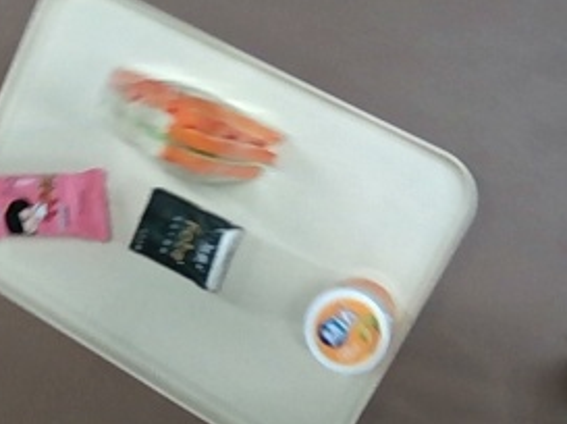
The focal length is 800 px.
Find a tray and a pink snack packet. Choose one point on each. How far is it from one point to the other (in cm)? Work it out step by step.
Tray: at (364, 200), depth ≈ 59.3 cm
Pink snack packet: at (28, 202), depth ≈ 63.7 cm
Offset across the image ≈ 25.9 cm
Depth offset = 63.7 − 59.3 = 4.4 cm
Distance = √(offset across the image² + depth offset²) = √(25.9² + 4.4²) = 26.3 cm
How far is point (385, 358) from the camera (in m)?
0.588
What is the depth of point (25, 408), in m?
0.684
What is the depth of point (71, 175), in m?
0.628
